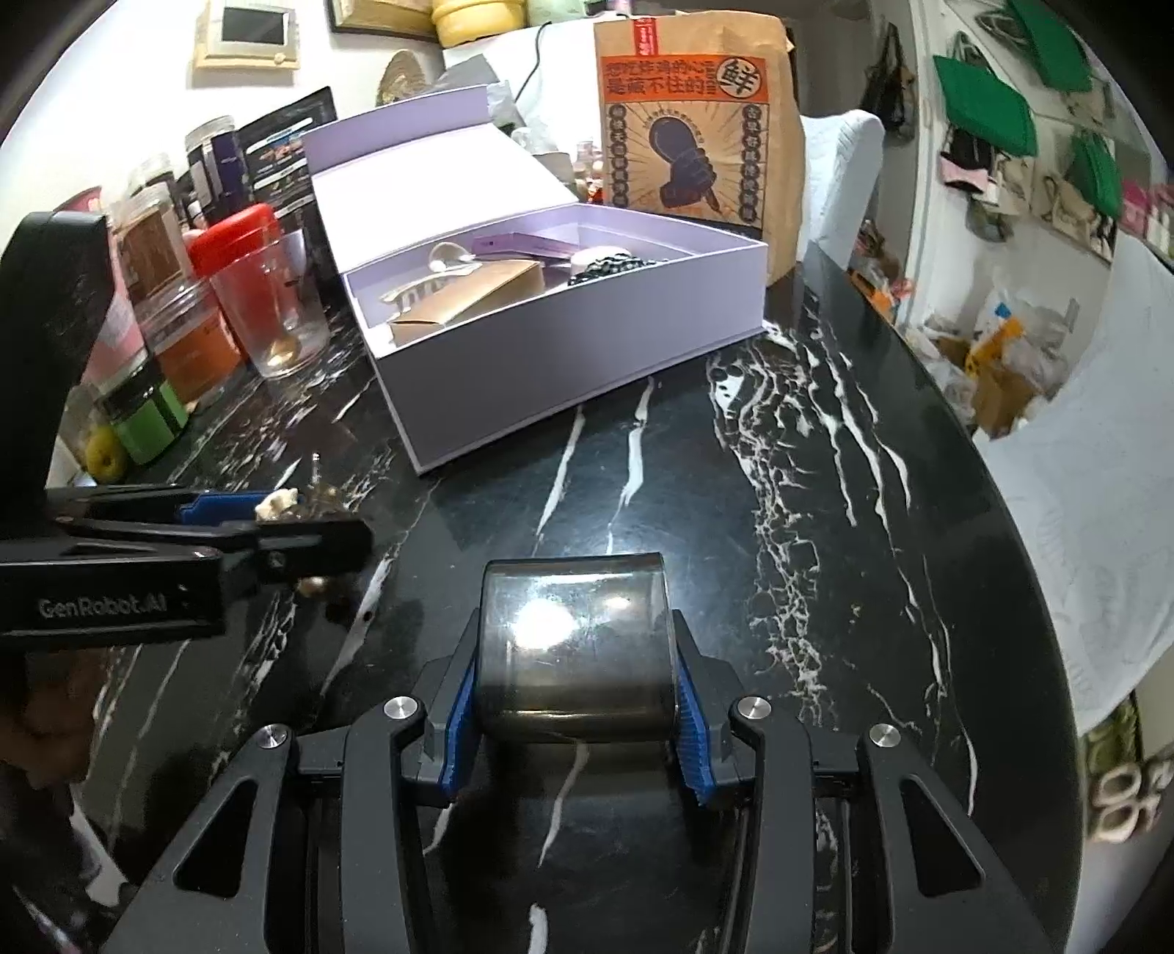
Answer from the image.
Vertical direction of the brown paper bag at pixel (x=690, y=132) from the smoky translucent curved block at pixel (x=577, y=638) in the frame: up
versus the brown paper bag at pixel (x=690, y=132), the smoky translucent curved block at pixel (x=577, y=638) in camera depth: closer
